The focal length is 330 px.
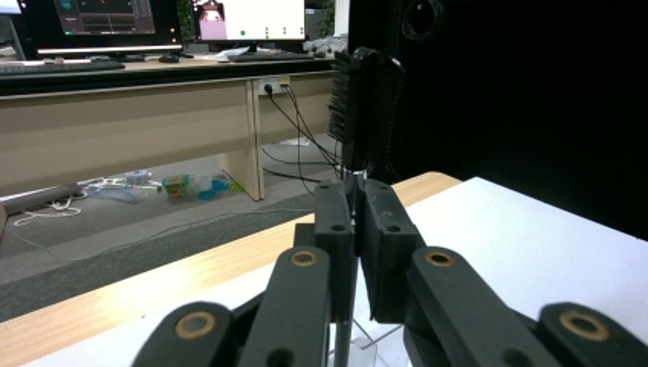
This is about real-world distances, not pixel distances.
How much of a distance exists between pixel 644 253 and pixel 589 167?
67.3 centimetres

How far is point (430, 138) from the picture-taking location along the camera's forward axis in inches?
56.40

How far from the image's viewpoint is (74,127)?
1.310 meters

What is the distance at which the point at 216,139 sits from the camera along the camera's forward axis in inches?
65.87

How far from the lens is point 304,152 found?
8.284ft

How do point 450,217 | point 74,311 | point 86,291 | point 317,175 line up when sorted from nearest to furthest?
point 74,311
point 450,217
point 86,291
point 317,175

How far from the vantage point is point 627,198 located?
0.925m

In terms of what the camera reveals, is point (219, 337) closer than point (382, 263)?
Yes

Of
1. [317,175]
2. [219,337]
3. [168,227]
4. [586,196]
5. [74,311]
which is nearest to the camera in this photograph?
[219,337]

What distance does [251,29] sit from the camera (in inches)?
73.42

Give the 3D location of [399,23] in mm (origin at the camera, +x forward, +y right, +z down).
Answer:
(1346, 308, -651)

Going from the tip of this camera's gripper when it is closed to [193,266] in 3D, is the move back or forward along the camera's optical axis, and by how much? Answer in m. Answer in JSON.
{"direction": "forward", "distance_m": 0.328}

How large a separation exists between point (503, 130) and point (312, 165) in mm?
1360

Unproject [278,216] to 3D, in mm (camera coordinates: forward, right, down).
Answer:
(1760, -238, 173)

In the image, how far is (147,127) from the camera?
147.0 centimetres

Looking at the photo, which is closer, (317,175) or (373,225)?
(373,225)

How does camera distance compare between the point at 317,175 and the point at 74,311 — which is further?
the point at 317,175

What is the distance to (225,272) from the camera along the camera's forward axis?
1.414 ft

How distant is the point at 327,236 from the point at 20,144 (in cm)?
163.3

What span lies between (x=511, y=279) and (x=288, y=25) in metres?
1.901

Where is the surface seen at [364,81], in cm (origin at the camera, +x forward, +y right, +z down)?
(9.7, 1.2, -3.0)

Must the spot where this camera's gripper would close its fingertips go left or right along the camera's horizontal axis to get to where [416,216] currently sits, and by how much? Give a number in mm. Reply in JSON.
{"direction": "right", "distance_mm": 133}

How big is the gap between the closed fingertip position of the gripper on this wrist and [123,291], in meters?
0.396

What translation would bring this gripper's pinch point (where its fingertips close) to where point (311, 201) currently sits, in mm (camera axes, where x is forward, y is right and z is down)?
(1804, -84, 93)

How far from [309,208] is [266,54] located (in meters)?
0.886

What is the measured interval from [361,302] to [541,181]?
1018 millimetres

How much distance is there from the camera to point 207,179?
2.136m
